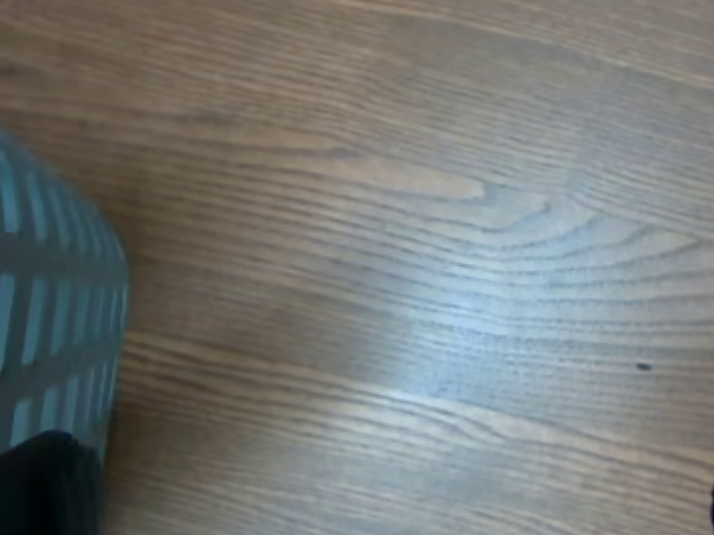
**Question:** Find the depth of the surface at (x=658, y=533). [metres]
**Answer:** About 0.359 metres from the camera.

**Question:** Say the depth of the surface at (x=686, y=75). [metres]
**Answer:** Roughly 0.371 metres.

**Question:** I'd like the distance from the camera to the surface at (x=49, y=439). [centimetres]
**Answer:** I'd estimate 9.3 centimetres.

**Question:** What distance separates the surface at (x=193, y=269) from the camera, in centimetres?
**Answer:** That's 35.5 centimetres.

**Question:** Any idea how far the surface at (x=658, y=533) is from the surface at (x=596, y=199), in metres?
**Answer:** 0.192 metres

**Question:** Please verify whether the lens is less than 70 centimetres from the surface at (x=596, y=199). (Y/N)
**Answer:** Y

